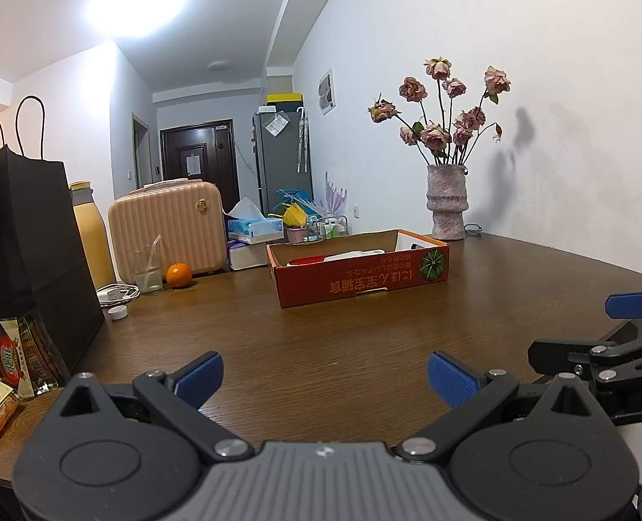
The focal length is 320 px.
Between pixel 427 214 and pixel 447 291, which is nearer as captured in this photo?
pixel 447 291

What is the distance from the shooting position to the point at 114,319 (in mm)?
530

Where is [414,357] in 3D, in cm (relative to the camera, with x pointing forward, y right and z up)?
(34.5, 10.7, -11.1)

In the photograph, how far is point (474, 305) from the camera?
1.517 ft

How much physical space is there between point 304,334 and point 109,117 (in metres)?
3.030

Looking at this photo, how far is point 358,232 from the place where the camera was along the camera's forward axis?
7.625 feet

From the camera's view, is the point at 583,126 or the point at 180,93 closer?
the point at 583,126

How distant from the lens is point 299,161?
333.2 centimetres

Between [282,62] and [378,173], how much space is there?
8.608ft

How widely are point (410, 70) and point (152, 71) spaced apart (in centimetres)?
353.0

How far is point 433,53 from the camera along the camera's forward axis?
1109 mm

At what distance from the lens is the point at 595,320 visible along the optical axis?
0.343 metres

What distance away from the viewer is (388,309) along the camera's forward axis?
19.25 inches

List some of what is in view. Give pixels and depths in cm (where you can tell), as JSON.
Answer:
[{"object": "pink case", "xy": [169, 229], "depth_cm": 73.3}, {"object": "white charger", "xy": [118, 294], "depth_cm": 63.0}, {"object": "brown wooden table", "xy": [328, 341], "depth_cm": 40.6}, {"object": "glass", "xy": [145, 268]}, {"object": "black paper bag", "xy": [32, 263]}, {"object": "shallow red cardboard box", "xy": [363, 281], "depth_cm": 54.8}]

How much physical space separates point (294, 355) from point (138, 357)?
227 mm

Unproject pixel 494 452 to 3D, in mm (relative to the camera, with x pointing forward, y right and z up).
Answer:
(49, 35, -38)

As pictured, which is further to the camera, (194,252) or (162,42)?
(162,42)

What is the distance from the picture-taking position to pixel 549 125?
2.256 ft
